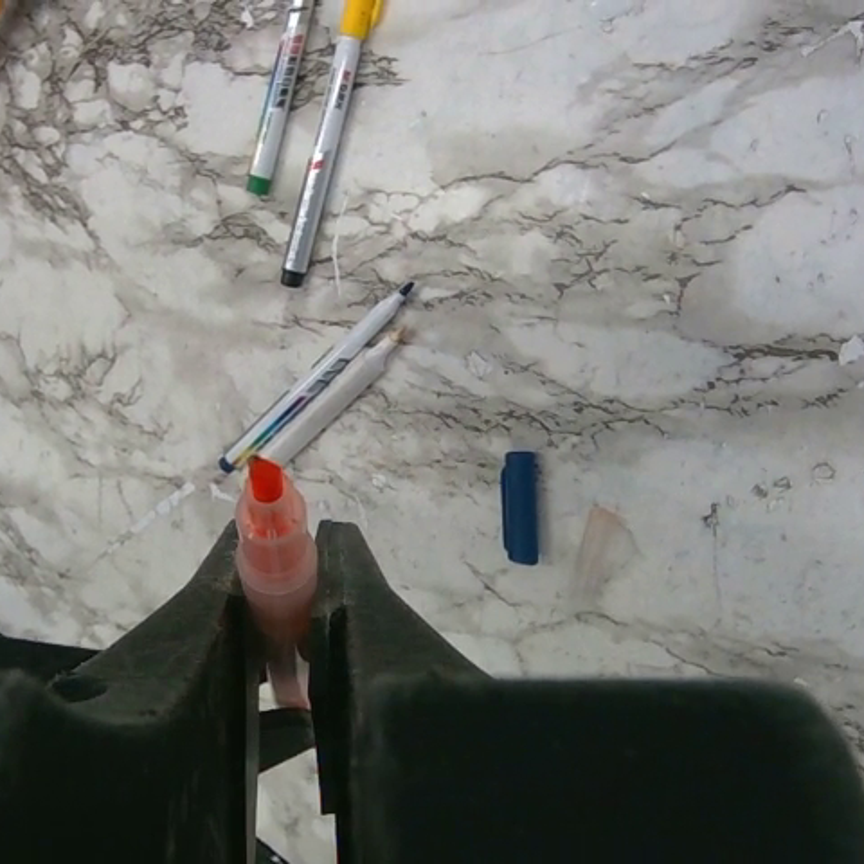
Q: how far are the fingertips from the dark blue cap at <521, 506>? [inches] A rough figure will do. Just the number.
6
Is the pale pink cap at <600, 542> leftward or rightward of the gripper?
right
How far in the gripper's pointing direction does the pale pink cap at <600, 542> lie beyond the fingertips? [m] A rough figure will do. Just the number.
0.07
